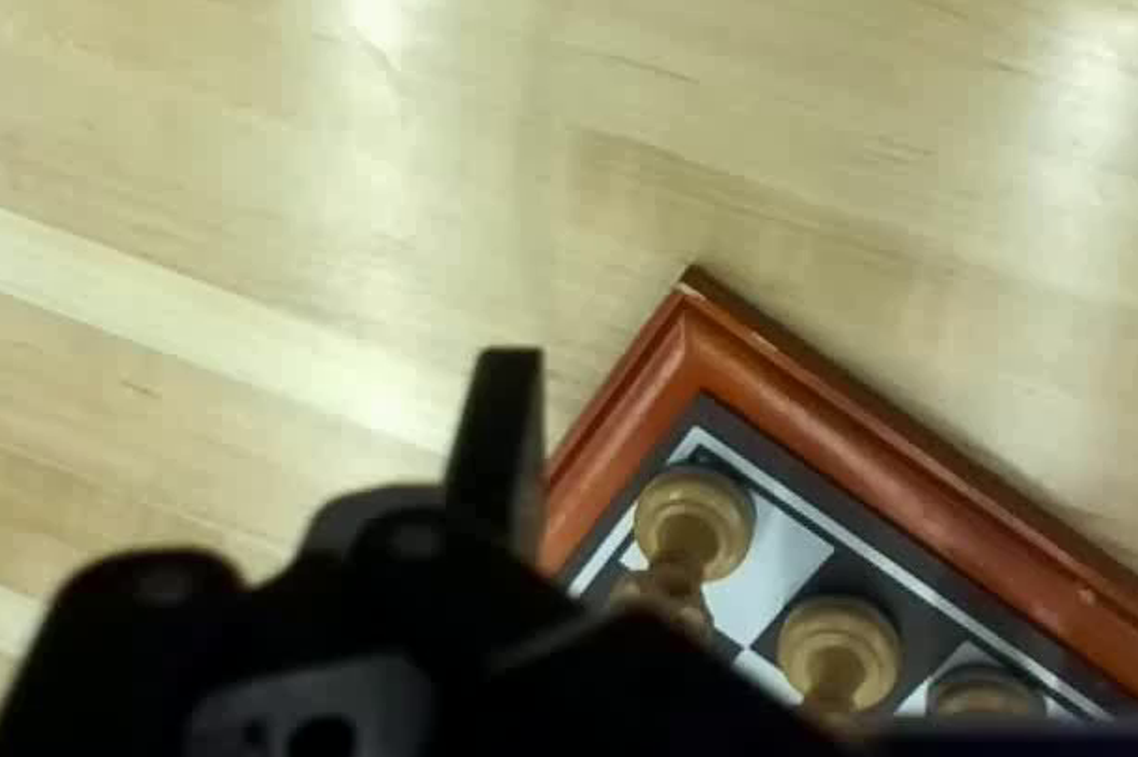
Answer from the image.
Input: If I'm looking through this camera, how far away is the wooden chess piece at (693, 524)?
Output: 32.9 centimeters
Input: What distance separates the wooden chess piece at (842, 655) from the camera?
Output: 32.8 centimeters
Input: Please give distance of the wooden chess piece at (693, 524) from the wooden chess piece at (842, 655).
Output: 4.7 centimeters
